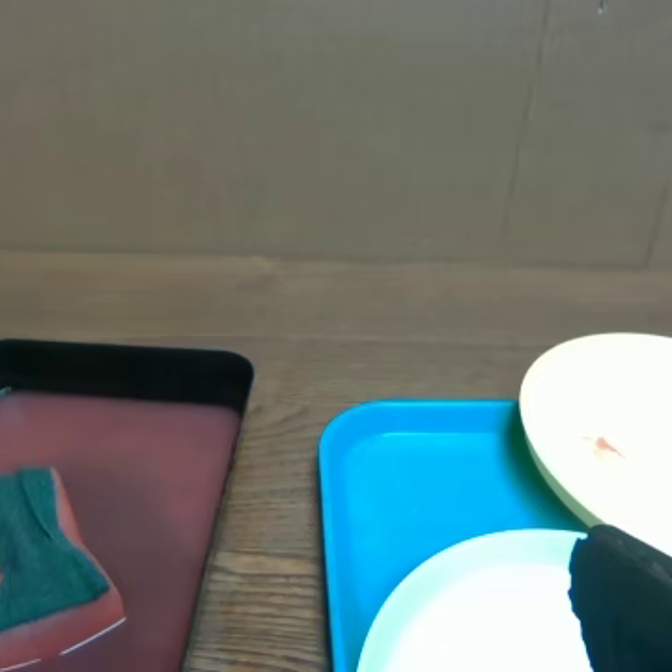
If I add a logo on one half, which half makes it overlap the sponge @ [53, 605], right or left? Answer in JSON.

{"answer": "left"}

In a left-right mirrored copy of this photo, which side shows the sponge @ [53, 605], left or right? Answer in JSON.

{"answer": "right"}

